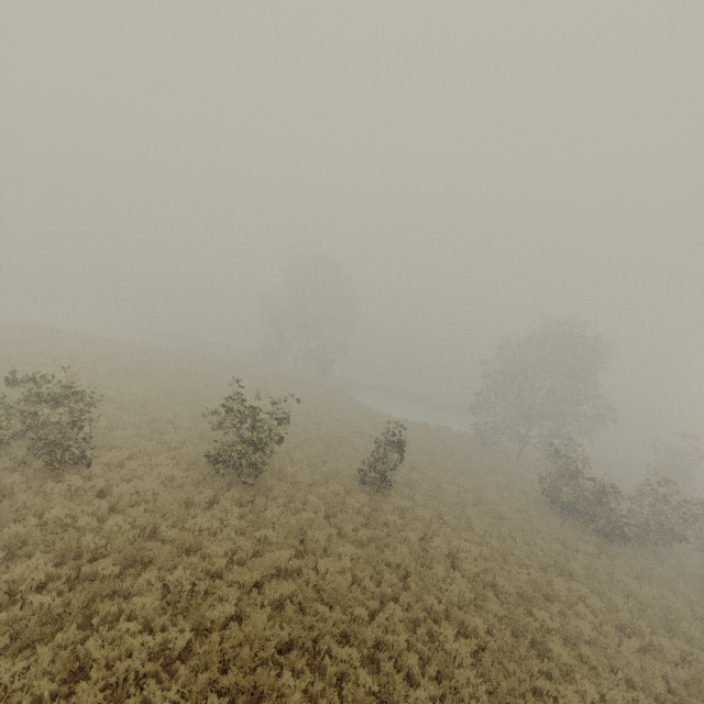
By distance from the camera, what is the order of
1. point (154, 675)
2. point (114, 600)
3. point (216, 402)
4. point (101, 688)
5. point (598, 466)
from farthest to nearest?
point (598, 466), point (216, 402), point (114, 600), point (154, 675), point (101, 688)

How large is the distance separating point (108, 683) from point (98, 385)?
16.9 metres

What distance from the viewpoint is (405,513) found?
50.5ft

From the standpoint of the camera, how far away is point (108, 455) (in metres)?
12.6

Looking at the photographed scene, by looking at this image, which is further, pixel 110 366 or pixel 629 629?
pixel 110 366

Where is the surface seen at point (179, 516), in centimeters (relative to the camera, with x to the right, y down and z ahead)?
(-505, 482, 1032)

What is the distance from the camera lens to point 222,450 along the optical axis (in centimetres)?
1294

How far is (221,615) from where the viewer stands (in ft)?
23.8

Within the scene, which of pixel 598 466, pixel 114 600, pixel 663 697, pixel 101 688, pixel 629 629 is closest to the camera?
pixel 101 688

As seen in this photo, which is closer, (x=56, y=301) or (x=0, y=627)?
(x=0, y=627)

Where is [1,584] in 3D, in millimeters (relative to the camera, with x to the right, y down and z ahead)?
(-6652, 4417, 6684)

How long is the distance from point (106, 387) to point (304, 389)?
21.5 meters

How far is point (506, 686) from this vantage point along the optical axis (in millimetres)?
7570

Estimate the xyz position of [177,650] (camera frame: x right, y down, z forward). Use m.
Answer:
(-3.25, 5.56, 6.56)

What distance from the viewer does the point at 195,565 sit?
8.38 metres

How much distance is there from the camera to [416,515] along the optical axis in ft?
50.2

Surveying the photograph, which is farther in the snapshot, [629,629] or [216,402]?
[216,402]

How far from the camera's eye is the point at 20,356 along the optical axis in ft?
67.7

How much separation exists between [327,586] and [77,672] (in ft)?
16.6

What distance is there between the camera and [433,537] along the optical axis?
1360 centimetres

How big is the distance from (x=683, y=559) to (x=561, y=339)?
1711 cm
